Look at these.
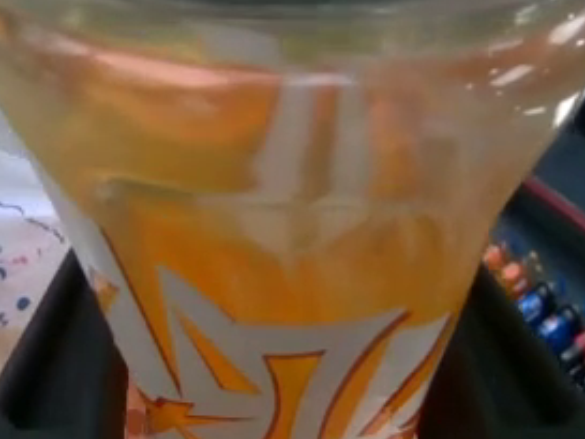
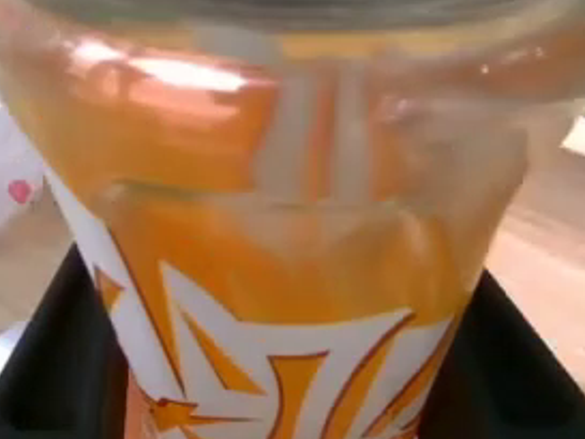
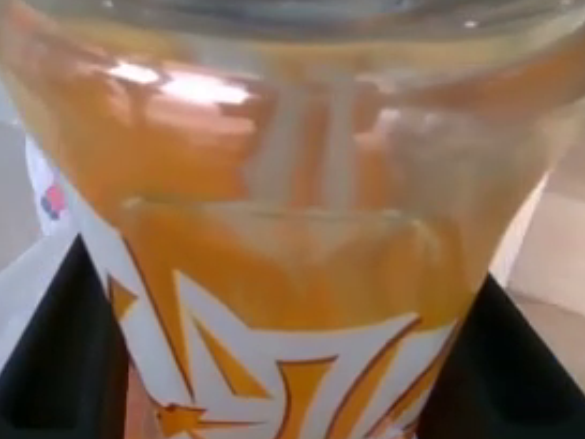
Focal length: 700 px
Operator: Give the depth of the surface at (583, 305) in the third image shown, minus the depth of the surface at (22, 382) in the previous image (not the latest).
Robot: 417 millimeters.
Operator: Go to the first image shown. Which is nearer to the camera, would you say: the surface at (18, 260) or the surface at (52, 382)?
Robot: The surface at (52, 382).
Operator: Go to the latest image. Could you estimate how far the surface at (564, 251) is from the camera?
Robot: Around 490 millimeters.
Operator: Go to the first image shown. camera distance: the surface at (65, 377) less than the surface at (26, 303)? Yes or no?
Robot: Yes.
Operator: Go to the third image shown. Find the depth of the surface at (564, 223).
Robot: Around 487 millimeters.
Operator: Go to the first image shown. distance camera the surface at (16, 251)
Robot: Around 325 millimeters.
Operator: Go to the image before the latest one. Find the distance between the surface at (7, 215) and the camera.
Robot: Around 441 millimeters.
